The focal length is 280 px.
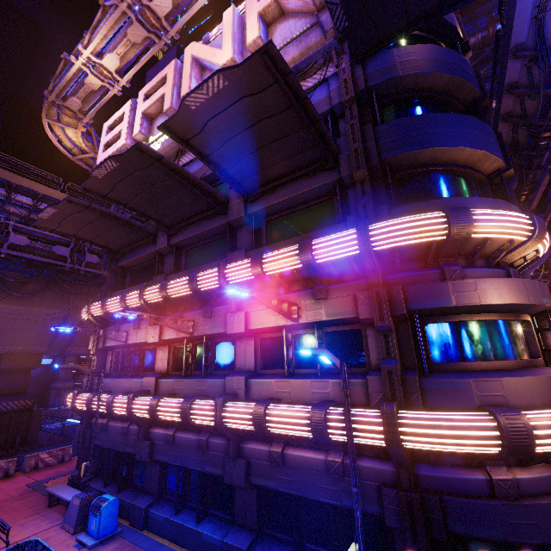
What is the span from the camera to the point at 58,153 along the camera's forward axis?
2768 inches

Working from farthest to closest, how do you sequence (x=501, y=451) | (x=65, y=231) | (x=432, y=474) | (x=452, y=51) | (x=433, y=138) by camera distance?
(x=65, y=231) > (x=452, y=51) > (x=433, y=138) > (x=432, y=474) > (x=501, y=451)

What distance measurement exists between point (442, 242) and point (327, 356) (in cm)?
428

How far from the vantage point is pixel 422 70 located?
9055 millimetres

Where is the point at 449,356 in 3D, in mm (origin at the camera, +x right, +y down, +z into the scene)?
(4563, 2129, 7211)

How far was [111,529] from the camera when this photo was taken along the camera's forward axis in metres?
10.1

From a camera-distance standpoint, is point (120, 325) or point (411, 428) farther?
point (120, 325)

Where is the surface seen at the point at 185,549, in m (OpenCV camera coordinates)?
(-3.02, 9.19, 9.23)

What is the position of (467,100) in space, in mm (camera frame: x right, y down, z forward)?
(6957, -6335, 9961)

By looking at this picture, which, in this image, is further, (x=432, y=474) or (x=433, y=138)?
(x=433, y=138)

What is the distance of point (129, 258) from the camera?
15805 mm

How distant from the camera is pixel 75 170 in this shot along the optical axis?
72875 mm

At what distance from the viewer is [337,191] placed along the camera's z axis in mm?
9359

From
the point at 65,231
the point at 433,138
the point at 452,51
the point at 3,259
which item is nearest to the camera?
the point at 433,138

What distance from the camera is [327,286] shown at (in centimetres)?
863

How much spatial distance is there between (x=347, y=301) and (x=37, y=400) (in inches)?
2418

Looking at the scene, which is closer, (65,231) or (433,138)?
(433,138)

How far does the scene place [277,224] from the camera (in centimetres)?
1121

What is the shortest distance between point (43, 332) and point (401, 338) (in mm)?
29704

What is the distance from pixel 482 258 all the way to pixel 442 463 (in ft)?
17.4

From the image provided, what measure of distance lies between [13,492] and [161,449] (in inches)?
406

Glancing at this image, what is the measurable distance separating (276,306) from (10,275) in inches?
1009

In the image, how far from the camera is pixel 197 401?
9.54 metres
